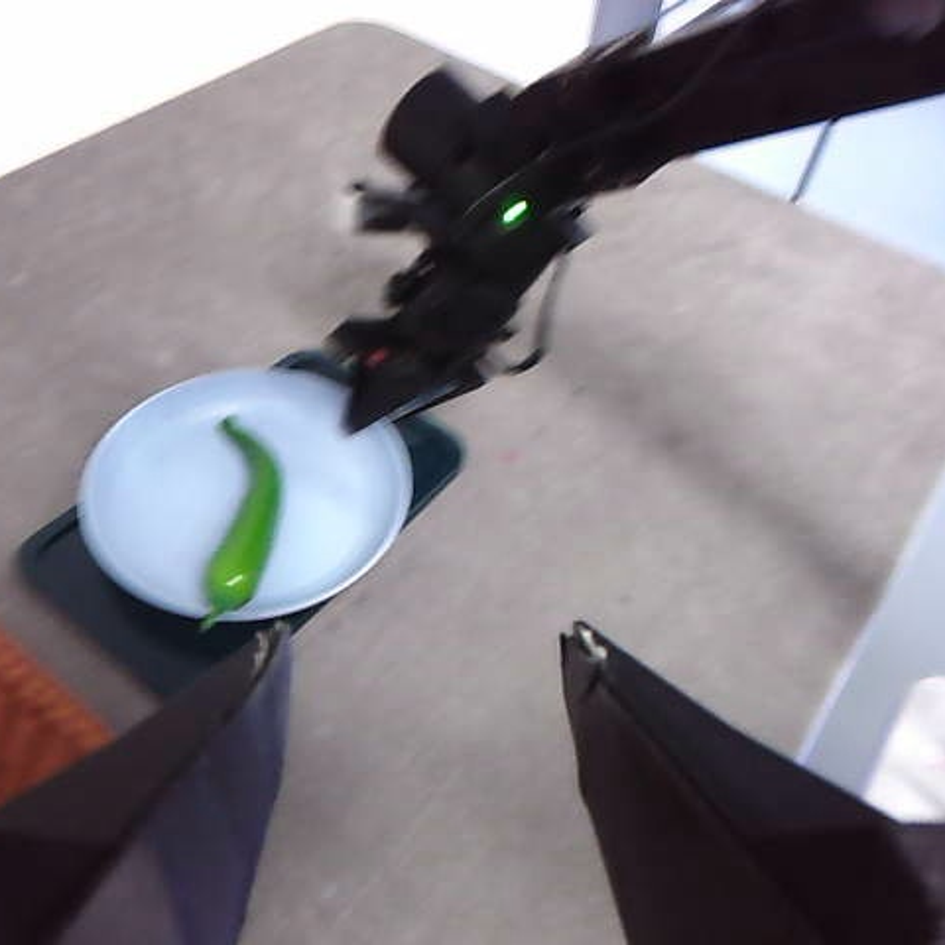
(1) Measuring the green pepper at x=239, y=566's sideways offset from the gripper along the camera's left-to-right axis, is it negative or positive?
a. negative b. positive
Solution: a
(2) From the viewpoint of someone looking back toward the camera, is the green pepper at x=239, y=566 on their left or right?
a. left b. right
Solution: b
